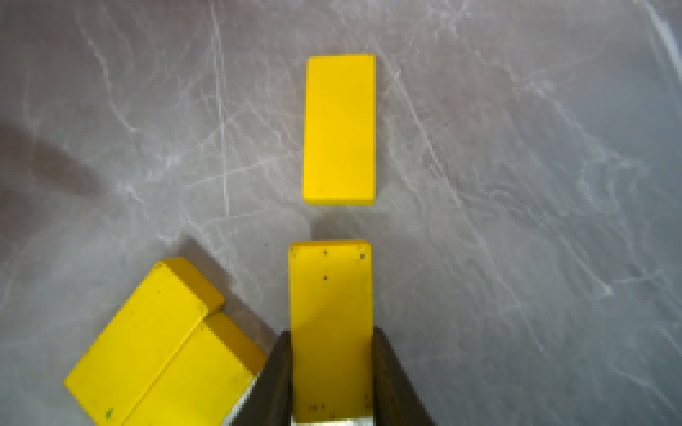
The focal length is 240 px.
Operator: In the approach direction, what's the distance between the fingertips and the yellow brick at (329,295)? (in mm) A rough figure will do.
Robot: 6mm.
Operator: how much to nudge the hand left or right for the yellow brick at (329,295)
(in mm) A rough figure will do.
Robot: Left by 2mm.
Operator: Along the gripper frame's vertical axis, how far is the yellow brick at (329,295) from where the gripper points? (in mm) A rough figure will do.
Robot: Up by 18mm.
